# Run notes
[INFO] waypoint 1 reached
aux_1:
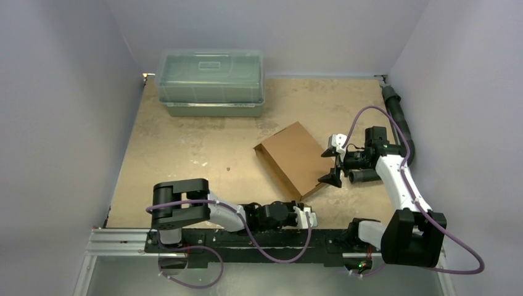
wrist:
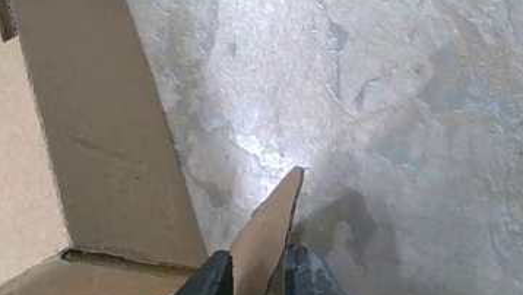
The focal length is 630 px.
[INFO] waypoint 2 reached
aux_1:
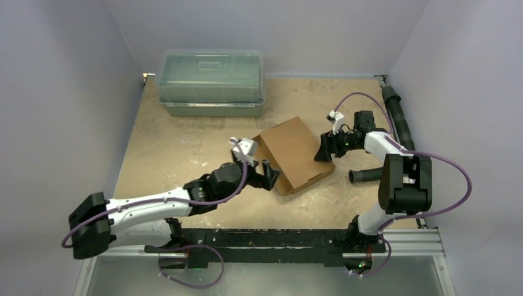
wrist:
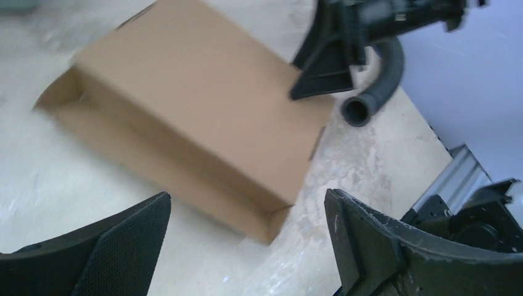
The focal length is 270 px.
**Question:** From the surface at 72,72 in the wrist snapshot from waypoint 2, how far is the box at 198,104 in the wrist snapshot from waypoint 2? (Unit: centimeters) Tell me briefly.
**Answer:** 12.5cm

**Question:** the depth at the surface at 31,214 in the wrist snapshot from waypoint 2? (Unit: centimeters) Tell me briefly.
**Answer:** Around 24.0cm.

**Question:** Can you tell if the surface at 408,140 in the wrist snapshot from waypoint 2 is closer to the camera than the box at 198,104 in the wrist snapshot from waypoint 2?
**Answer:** nope

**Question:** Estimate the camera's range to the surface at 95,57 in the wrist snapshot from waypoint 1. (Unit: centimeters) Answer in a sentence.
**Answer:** Its depth is about 19.3cm.

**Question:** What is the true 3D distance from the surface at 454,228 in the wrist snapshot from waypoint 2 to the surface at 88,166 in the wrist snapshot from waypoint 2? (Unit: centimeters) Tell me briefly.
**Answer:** Around 43.9cm.

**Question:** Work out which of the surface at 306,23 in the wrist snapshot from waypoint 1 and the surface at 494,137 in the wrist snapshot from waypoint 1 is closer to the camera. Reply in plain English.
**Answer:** The surface at 494,137 in the wrist snapshot from waypoint 1, by the look of it.

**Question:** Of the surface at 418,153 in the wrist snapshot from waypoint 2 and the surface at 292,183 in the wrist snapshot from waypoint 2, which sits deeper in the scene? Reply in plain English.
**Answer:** Probably the surface at 418,153 in the wrist snapshot from waypoint 2.

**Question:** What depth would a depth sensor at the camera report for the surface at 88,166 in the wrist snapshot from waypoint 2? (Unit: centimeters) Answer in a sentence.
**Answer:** That's 27.4cm.

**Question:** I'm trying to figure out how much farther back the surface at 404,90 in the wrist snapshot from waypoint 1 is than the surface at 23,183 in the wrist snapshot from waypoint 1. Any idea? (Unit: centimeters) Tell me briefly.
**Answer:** Around 3.2cm deeper.

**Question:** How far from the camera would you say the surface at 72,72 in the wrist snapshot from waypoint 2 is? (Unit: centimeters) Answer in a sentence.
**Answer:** The surface at 72,72 in the wrist snapshot from waypoint 2 sits about 26.1cm away.

